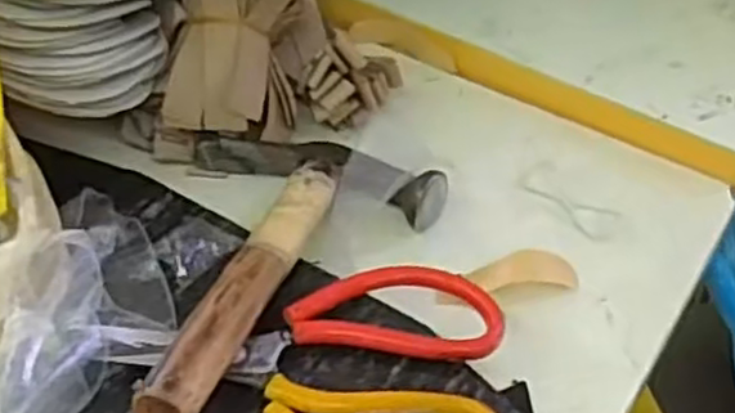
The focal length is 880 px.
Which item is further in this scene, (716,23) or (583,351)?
(716,23)

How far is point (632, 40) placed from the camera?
0.557m

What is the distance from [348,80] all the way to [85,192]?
156 mm

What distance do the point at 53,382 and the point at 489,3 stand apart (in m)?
0.363

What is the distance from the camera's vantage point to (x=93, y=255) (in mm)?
408

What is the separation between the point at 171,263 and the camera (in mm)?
437

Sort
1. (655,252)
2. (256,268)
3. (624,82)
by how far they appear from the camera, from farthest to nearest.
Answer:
(624,82) → (655,252) → (256,268)

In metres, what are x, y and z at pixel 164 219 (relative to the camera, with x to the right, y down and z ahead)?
(-0.107, 0.007, 0.465)

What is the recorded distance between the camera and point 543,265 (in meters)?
0.465

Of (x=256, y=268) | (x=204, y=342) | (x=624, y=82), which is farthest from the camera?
(x=624, y=82)

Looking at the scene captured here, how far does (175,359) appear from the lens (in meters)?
0.353

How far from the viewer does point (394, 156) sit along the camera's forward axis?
0.500m

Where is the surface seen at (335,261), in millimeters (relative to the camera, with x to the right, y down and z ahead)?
(-17, 29, 465)

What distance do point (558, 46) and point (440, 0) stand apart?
84 mm

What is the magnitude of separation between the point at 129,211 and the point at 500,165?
0.687 ft

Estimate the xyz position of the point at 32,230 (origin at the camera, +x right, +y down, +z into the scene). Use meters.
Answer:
(-0.148, 0.011, 0.394)

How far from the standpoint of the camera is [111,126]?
0.512m

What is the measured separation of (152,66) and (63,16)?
0.052m

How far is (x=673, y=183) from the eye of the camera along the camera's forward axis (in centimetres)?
49.4

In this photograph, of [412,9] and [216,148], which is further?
[412,9]

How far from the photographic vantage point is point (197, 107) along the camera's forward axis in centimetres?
48.4

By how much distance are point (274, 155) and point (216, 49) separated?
0.065 metres

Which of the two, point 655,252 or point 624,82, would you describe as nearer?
point 655,252
